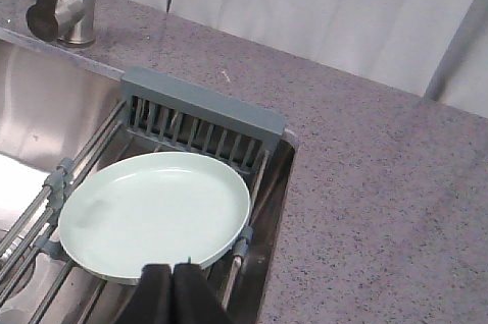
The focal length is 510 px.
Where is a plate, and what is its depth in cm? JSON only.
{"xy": [171, 208], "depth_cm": 50.3}
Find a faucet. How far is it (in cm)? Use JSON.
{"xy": [59, 16], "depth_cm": 53.7}
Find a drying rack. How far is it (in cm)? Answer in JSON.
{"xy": [164, 113], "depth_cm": 58.6}
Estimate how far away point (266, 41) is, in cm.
69.5
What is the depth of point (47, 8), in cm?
52.8
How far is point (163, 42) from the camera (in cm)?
65.5
